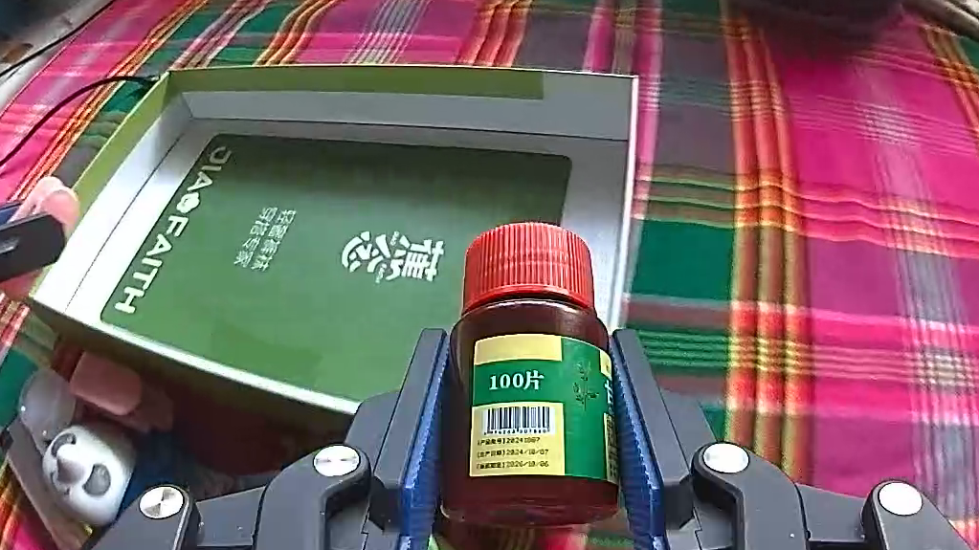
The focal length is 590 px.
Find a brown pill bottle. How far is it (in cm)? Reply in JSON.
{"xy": [528, 424], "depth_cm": 9.1}
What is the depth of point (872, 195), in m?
0.224
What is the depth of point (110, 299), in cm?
21.3
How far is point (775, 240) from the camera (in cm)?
21.2
